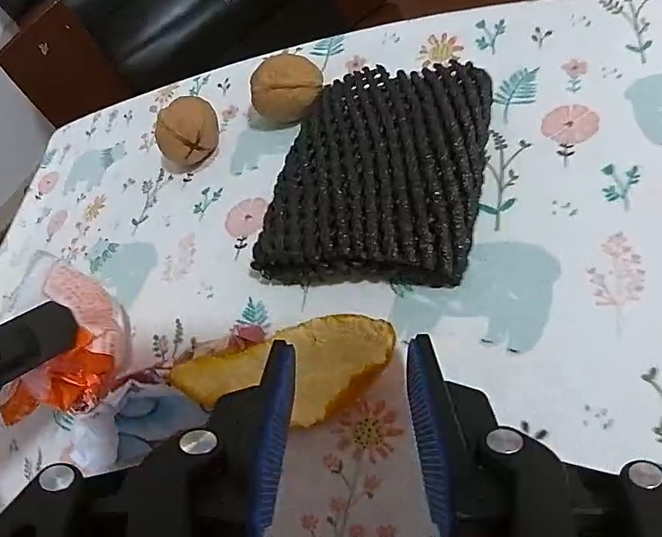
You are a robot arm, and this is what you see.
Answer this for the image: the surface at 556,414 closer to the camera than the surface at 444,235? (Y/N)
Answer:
Y.
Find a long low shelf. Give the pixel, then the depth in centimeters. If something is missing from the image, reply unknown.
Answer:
unknown
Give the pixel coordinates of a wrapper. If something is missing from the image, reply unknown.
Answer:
67,368
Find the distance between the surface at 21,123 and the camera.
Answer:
I'd say 140.0 centimetres.
